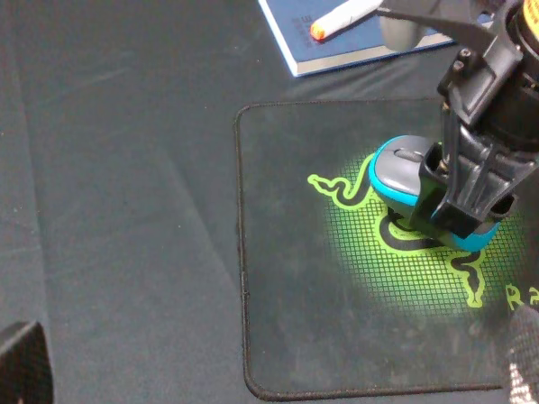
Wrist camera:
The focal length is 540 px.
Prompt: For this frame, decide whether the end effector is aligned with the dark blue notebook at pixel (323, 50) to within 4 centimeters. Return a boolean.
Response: false

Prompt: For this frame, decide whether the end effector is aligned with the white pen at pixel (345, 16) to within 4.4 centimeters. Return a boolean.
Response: false

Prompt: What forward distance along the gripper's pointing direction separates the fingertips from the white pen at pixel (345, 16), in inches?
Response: ~16.4 inches

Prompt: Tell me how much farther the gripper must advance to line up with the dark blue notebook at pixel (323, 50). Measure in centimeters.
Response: ~39.7 centimeters

